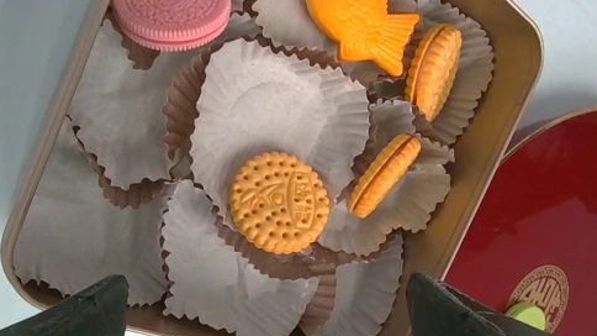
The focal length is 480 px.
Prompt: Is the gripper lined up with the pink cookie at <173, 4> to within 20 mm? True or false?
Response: False.

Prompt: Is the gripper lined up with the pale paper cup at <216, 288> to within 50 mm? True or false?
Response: False.

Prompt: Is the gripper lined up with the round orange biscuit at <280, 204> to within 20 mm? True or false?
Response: False.

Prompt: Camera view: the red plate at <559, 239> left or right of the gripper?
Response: right

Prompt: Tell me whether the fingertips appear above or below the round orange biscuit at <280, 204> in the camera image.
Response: Below.

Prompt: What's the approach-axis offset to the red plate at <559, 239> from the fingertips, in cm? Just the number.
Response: 13.4

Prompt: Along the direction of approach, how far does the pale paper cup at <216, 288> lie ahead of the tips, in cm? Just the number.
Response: 3.8

